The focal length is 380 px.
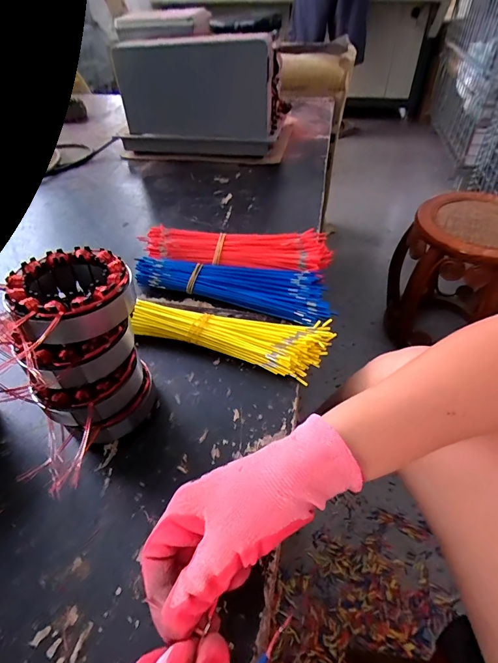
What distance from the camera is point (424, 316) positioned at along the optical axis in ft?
3.688

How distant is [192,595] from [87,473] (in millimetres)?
167

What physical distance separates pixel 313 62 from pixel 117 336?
1142 mm

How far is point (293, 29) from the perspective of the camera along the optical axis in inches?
84.16

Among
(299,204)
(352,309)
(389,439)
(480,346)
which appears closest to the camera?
(389,439)

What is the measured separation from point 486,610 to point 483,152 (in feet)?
4.906

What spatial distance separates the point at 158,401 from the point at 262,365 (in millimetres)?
111

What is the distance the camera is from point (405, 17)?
1.930 meters

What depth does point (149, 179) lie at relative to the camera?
2.464 ft

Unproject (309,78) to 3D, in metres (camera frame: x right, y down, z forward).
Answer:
(0.179, -0.743, 1.114)

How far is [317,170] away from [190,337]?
0.496 metres

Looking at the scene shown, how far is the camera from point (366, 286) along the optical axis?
1.345 m

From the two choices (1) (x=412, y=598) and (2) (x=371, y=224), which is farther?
(2) (x=371, y=224)

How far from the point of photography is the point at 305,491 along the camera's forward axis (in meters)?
0.219

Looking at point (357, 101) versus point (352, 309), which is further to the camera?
point (357, 101)

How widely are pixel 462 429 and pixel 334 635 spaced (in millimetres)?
644

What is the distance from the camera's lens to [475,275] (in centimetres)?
86.1

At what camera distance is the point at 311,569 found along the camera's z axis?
0.745 metres

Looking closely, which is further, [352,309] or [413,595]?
[352,309]

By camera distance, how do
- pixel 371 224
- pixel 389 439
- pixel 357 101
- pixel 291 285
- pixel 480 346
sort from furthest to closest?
1. pixel 357 101
2. pixel 371 224
3. pixel 291 285
4. pixel 480 346
5. pixel 389 439

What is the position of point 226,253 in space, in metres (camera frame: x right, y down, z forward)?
(-0.030, -0.105, 0.513)

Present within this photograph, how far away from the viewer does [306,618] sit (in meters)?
0.701

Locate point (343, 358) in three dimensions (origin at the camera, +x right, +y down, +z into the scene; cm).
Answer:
(27.5, 7.9, 110.9)
